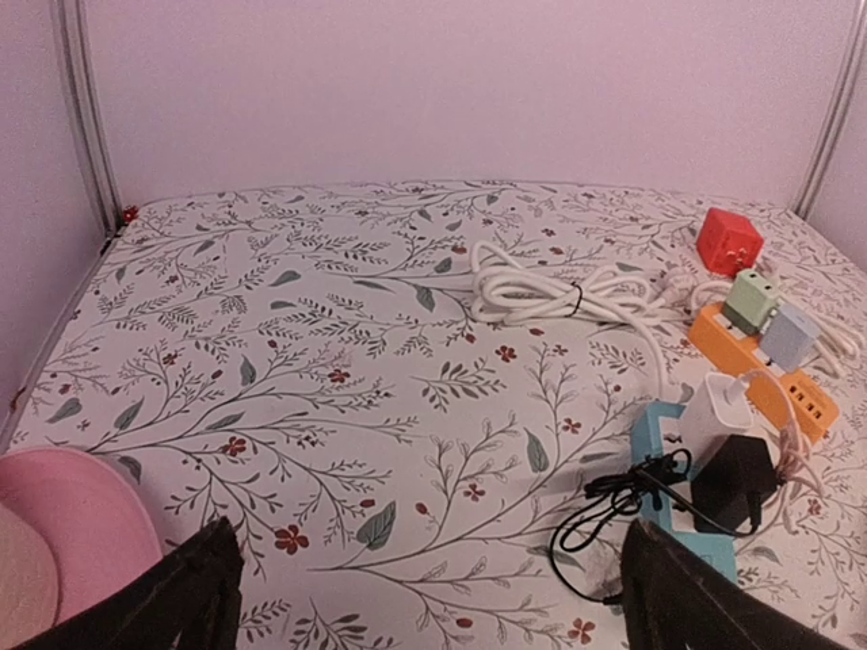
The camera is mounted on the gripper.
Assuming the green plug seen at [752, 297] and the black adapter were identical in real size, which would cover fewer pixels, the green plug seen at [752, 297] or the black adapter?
the green plug
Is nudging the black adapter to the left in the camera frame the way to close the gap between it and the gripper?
yes
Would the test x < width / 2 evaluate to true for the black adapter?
no
